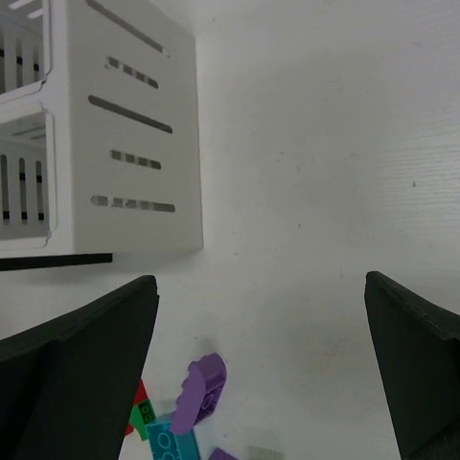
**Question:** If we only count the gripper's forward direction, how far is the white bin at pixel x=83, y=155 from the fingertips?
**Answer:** ~9.8cm

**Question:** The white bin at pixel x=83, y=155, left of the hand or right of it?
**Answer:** Left

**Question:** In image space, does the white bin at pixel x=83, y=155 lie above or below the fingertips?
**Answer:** Above

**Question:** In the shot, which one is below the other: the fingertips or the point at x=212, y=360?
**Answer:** The point at x=212, y=360

